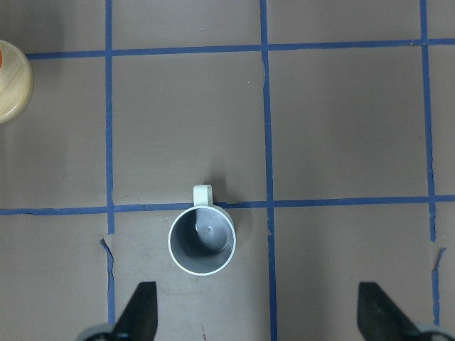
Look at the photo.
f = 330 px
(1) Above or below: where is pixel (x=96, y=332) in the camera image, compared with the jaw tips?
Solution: Pixel (x=96, y=332) appears below the jaw tips in the camera image.
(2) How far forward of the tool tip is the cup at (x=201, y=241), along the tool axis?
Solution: 32.6 cm from the fingertips.
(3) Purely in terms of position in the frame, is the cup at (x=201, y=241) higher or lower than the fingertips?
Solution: In the frame, the cup at (x=201, y=241) appears higher than the fingertips.
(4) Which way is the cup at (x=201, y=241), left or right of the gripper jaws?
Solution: Looks like left.
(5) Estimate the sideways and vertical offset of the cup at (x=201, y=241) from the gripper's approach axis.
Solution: Shift 5.7 cm left and 8.4 cm down.
